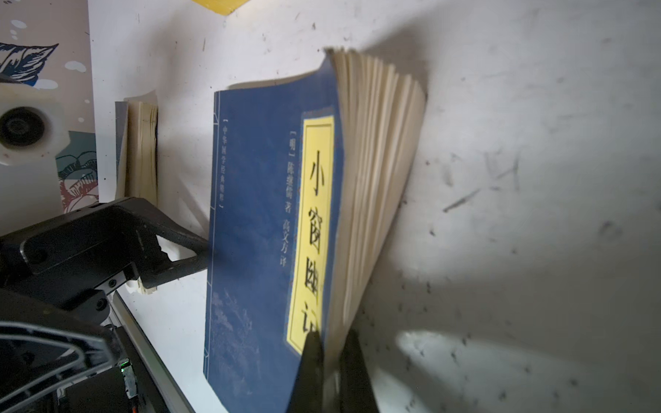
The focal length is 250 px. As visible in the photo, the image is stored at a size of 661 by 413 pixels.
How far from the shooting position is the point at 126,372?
0.32 meters

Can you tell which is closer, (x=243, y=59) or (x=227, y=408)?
(x=243, y=59)

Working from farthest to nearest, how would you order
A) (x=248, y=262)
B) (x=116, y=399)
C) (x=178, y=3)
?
(x=116, y=399), (x=178, y=3), (x=248, y=262)

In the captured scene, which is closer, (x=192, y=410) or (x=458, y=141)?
(x=458, y=141)

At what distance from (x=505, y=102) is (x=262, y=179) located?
99 millimetres

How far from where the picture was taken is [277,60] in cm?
11.9

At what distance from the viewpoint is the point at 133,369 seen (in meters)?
0.32

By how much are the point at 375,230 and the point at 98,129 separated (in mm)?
558

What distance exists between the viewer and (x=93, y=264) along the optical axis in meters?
0.17

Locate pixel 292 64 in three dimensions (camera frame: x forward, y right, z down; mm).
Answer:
(113, -17, -61)

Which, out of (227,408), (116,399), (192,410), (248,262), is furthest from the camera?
(116,399)

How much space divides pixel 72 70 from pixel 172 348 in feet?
1.77

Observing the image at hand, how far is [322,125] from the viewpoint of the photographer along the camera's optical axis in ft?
0.30

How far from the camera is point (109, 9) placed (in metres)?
0.33

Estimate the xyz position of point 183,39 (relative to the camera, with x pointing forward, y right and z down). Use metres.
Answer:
(0.186, -0.111, -0.119)

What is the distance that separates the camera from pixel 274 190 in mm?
115

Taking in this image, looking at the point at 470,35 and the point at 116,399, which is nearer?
the point at 470,35

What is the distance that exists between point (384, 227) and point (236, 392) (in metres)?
0.14

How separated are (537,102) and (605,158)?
1.8cm

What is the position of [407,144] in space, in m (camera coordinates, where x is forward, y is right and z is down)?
(0.079, 0.025, -0.019)

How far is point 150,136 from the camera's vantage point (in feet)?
0.77

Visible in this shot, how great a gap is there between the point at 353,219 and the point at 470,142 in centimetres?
4.1

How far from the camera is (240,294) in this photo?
142 mm
